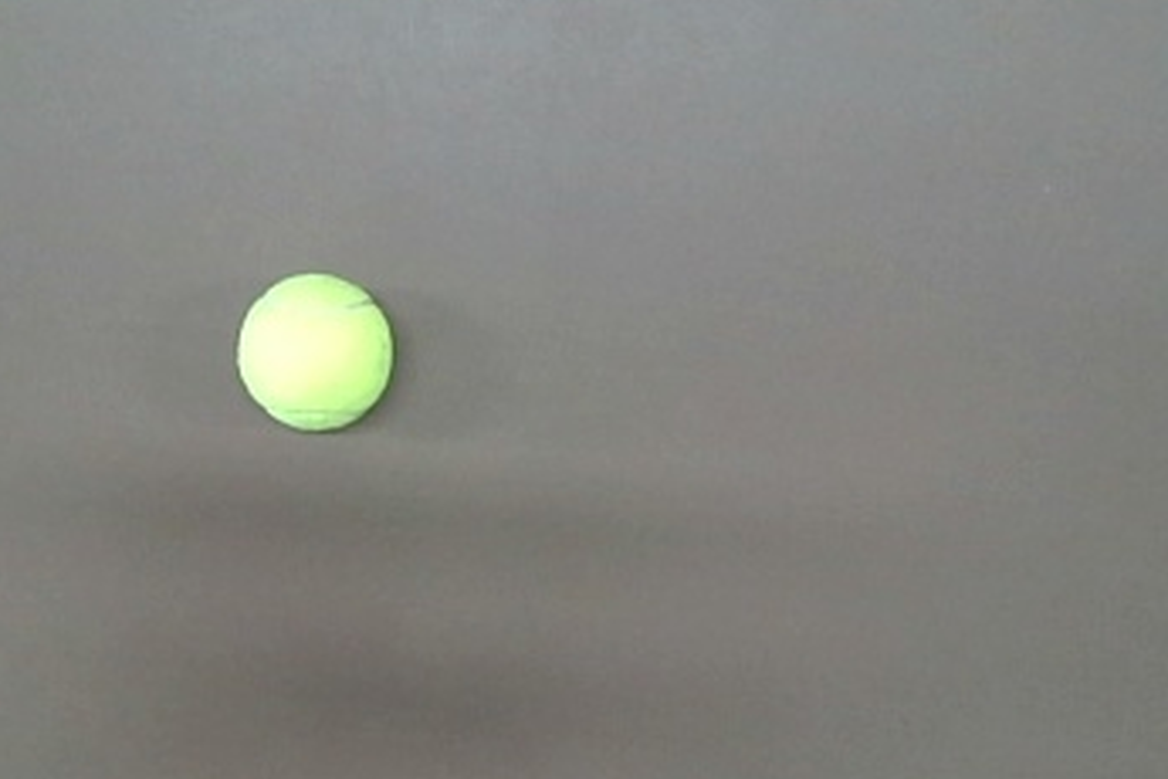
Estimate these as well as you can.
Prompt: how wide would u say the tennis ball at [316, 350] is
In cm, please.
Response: From the image, the width of the tennis ball at [316, 350] is estimated at 6.4 centimetres.

